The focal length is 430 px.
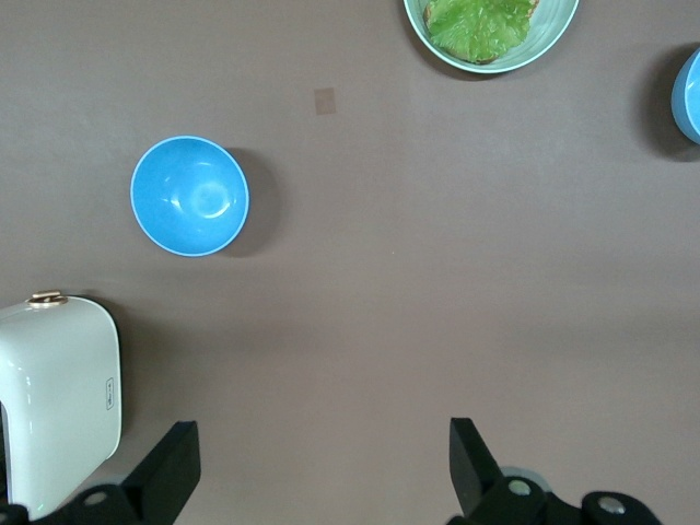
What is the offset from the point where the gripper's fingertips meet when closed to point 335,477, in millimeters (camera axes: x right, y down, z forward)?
(-15, 233, 428)

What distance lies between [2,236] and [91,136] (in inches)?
7.07

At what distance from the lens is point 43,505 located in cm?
44.4

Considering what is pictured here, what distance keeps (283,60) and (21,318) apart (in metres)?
0.411

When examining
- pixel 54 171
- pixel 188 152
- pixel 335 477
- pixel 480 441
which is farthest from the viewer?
pixel 335 477

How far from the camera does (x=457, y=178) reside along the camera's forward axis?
0.519m

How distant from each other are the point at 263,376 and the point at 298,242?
189 mm

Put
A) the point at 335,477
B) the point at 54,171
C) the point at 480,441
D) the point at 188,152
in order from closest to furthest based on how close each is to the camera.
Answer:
the point at 480,441
the point at 188,152
the point at 54,171
the point at 335,477

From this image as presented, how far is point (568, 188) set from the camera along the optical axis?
51.8 cm

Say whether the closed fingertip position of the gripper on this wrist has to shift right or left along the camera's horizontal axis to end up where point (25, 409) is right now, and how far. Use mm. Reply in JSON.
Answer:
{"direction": "left", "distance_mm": 309}

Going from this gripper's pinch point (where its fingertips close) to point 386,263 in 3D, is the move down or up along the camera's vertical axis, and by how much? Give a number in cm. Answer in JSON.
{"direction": "up", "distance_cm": 6.8}

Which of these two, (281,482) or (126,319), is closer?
(126,319)

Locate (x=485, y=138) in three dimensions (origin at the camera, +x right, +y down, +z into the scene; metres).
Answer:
(0.159, -0.156, 0.511)

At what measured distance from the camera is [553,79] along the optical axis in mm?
498

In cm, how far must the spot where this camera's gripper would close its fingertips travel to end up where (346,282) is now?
38.2

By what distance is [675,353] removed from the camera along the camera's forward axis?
1.808 ft

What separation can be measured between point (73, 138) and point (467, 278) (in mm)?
522

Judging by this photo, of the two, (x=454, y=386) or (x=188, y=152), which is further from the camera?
(x=454, y=386)

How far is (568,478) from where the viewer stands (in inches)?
23.04

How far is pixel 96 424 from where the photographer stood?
1.690ft

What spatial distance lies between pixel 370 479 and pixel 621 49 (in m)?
0.632

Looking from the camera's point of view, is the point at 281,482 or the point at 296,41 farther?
the point at 281,482

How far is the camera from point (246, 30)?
0.495 m

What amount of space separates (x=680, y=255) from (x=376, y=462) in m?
0.479

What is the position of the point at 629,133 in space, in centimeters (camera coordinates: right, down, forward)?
(33.3, -16.1, 50.7)

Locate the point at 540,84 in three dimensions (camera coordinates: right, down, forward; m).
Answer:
(0.222, -0.217, 0.499)

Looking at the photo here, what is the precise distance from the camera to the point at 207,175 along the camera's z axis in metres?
0.514
